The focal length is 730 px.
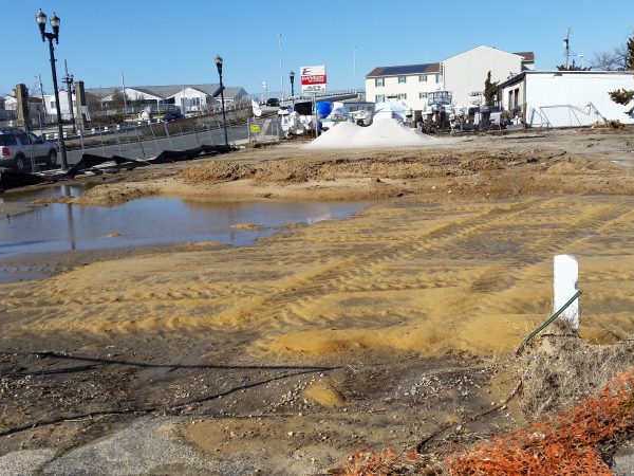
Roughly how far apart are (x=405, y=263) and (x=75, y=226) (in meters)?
9.23

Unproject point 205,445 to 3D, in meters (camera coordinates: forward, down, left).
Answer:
(5.16, 1.45, 0.78)

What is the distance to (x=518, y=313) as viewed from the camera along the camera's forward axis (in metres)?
8.20

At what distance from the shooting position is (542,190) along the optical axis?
62.8 ft

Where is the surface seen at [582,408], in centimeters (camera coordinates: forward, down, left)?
(485, 115, -179)

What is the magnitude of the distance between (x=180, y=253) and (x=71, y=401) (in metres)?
6.84

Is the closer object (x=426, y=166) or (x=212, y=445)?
(x=212, y=445)

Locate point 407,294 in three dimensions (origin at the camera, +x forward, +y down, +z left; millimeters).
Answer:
(9366, 729, -1165)

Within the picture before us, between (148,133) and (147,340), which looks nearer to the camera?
(147,340)

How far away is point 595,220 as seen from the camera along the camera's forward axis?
1427cm

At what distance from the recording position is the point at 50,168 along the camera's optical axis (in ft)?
110

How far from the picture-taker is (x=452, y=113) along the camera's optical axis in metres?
59.5

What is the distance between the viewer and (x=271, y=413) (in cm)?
584

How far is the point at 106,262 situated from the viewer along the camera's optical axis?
41.3 feet

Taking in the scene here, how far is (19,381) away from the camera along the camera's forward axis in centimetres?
697

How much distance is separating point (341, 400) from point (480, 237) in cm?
776

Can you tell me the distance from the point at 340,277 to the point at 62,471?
19.8 ft

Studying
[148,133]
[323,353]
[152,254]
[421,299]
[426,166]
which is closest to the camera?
[323,353]

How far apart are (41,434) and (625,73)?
56.5 metres

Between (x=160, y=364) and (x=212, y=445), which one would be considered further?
(x=160, y=364)

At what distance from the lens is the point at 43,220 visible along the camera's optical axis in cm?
1857

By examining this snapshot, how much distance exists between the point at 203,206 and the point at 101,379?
43.4ft

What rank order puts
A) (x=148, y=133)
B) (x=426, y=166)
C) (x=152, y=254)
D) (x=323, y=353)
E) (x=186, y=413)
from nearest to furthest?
(x=186, y=413) → (x=323, y=353) → (x=152, y=254) → (x=426, y=166) → (x=148, y=133)
